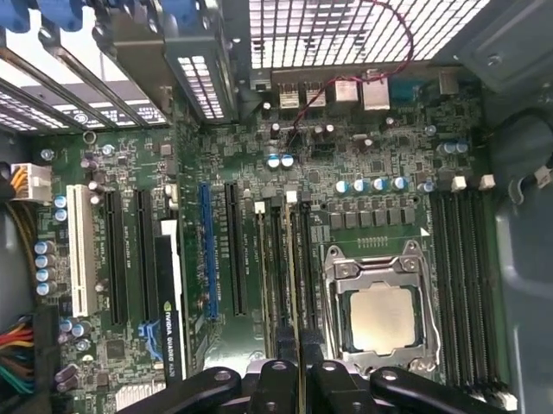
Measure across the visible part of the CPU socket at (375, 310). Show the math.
True size ≈ 7.4 cm
Opposite edges: (327, 314), (433, 307)
Size in the image = √((433 - 327)² + (314 - 307)²) = 106 px
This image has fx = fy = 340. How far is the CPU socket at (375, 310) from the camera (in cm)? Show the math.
Depth = focal length · true size / size in the image = 340 · 7.4 / 106 = 23.7 cm
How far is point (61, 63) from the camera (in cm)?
14.4
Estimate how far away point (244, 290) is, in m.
0.235
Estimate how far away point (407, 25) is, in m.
0.167
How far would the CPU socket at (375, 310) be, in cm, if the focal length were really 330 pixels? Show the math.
Depth = focal length · true size / size in the image = 330 · 7.4 / 106 = 23.0 cm
